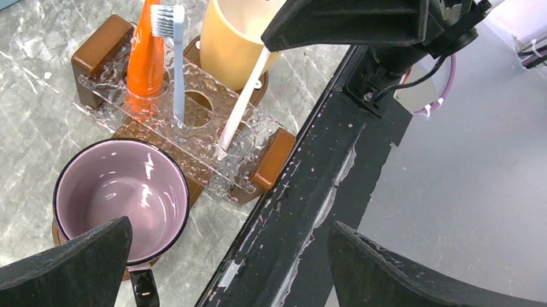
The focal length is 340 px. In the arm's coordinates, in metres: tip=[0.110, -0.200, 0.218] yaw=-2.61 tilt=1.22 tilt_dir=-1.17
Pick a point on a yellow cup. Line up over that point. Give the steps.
Yellow cup: pixel (239, 15)
Spot straight below the gripper: (164, 263)
Offset right in the image ≈ 0.037 m
Offset up in the image ≈ 0.223 m
Image right, in the arm's axes = (cos(yaw), sin(yaw)) = (cos(-2.61), sin(-2.61)) = (-0.862, -0.507)
Image up, in the arm's axes = (-sin(yaw), cos(yaw)) = (0.507, -0.862)
Move = offset right × image right + offset up × image up = 0.037 × (-0.862, -0.507) + 0.223 × (0.507, -0.862) = (0.081, -0.211) m
Goal = tip + move = (0.110, -0.200) + (0.081, -0.211) = (0.191, -0.411) m
Distance to move = √(0.081² + (-0.211)²) = 0.226 m
Lined up before moving (within 0.02 m)? 0.226 ≥ 0.02, so no
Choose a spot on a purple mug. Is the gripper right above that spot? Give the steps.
Purple mug: pixel (120, 180)
Spot straight below the gripper: (164, 263)
Offset right in the image ≈ -0.050 m
Offset up in the image ≈ 0.065 m
Image right, in the arm's axes = (cos(yaw), sin(yaw)) = (cos(-2.61), sin(-2.61)) = (-0.862, -0.507)
Image up, in the arm's axes = (-sin(yaw), cos(yaw)) = (0.507, -0.862)
Move = offset right × image right + offset up × image up = -0.050 × (-0.862, -0.507) + 0.065 × (0.507, -0.862) = (0.076, -0.031) m
Goal = tip + move = (0.110, -0.200) + (0.076, -0.031) = (0.186, -0.231) m
Distance to move = √(0.076² + (-0.031)²) = 0.082 m
Lined up (within 0.02 m)? 0.082 ≥ 0.02, so no
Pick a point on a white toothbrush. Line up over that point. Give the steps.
White toothbrush: pixel (167, 16)
Spot straight below the gripper: (164, 263)
Offset right in the image ≈ -0.035 m
Offset up in the image ≈ 0.106 m
Image right, in the arm's axes = (cos(yaw), sin(yaw)) = (cos(-2.61), sin(-2.61)) = (-0.862, -0.507)
Image up, in the arm's axes = (-sin(yaw), cos(yaw)) = (0.507, -0.862)
Move = offset right × image right + offset up × image up = -0.035 × (-0.862, -0.507) + 0.106 × (0.507, -0.862) = (0.084, -0.074) m
Goal = tip + move = (0.110, -0.200) + (0.084, -0.074) = (0.194, -0.274) m
Distance to move = √(0.084² + (-0.074)²) = 0.112 m
Lined up before moving (within 0.02 m)? 0.112 ≥ 0.02, so no
